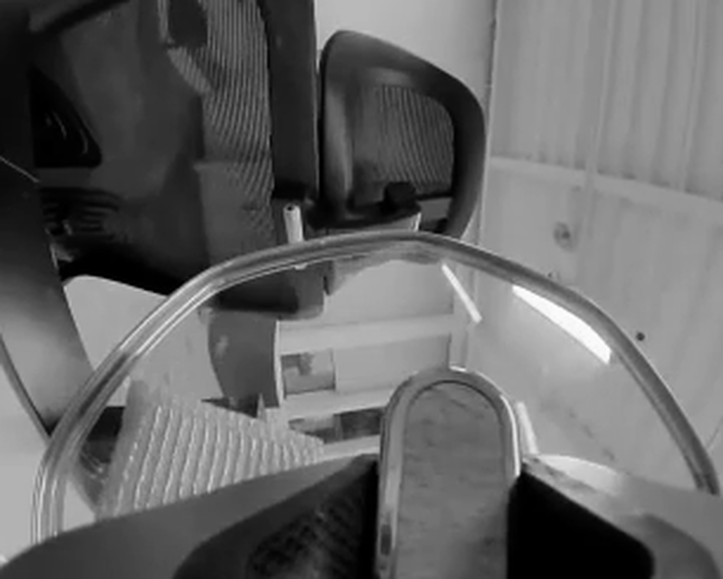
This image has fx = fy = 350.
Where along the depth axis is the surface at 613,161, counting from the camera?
The surface at 613,161 sits about 185 centimetres away.
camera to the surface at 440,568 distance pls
7 centimetres, roughly.
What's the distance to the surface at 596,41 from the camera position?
The depth is 180 centimetres.
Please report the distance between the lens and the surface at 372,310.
I'd estimate 399 centimetres.
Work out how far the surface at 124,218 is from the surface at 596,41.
roughly 282 centimetres
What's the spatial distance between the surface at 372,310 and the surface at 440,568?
Straight line: 392 centimetres.
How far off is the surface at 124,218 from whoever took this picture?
I'd say 47 centimetres.
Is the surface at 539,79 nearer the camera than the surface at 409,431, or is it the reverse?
The surface at 409,431 is in front.
